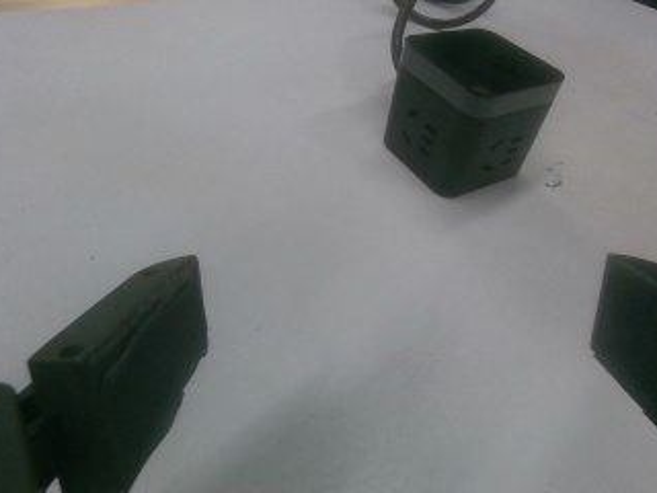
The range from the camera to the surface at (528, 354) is 16.2 cm.
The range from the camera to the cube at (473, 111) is 18.4 cm.
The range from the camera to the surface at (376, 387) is 14.8 cm.
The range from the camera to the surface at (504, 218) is 21.3 cm.
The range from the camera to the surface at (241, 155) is 22.7 cm.
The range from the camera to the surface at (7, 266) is 16.8 cm.
